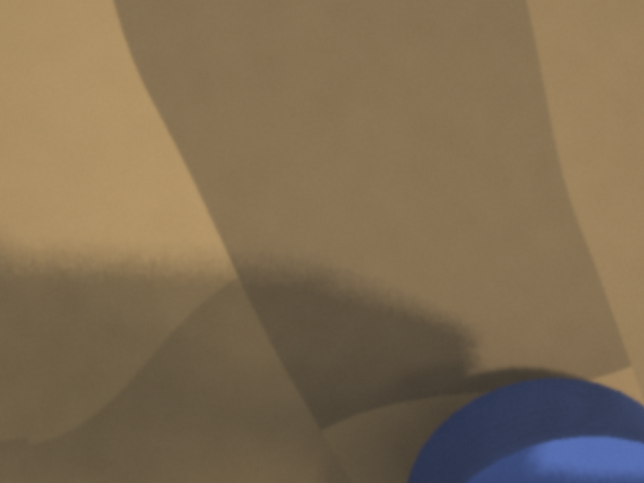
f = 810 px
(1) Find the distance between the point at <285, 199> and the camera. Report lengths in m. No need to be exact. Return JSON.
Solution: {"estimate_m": 0.14}
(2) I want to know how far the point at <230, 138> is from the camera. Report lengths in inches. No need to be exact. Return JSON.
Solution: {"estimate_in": 5}
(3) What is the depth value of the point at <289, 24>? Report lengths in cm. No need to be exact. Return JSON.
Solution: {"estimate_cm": 13}
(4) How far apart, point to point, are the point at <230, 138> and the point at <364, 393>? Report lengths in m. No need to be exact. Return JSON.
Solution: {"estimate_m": 0.05}
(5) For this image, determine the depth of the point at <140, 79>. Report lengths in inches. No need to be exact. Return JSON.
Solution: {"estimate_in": 5}
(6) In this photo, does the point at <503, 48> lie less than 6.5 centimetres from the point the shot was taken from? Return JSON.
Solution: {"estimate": false}
